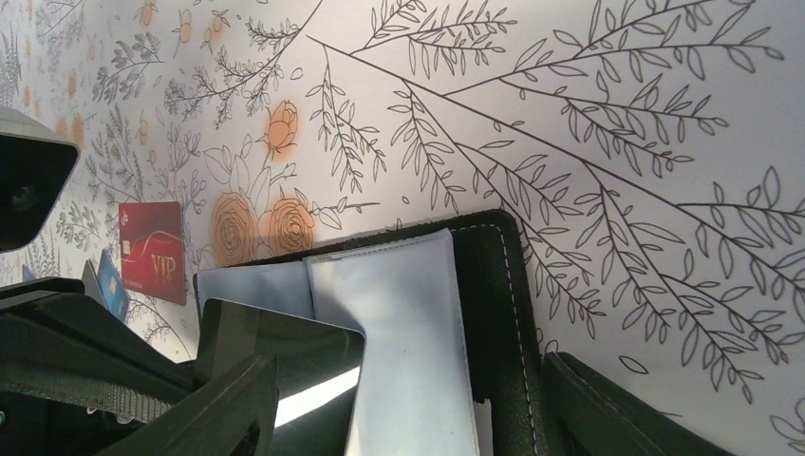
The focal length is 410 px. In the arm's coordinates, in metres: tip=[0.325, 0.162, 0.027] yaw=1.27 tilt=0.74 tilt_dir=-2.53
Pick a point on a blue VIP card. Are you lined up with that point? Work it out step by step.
Blue VIP card: pixel (113, 292)
Spot straight below the gripper: (452, 356)
Offset right in the image ≈ -0.262 m
Offset up in the image ≈ -0.007 m, after correcting for the viewing angle (in raw pixels, the point is above the landing spot)
Image right, in the arm's axes = (cos(yaw), sin(yaw)) = (cos(1.27), sin(1.27)) = (0.296, 0.955)
Image up, in the arm's axes = (-sin(yaw), cos(yaw)) = (-0.955, 0.296)
Move = offset right × image right + offset up × image up = -0.262 × (0.296, 0.955) + (-0.007) × (-0.955, 0.296) = (-0.071, -0.252) m
New position = tip + move = (0.325, 0.162) + (-0.071, -0.252) = (0.254, -0.090) m
Distance to move = √((-0.071)² + (-0.252)²) = 0.262 m
Lined up (within 0.02 m)? 0.262 ≥ 0.02, so no
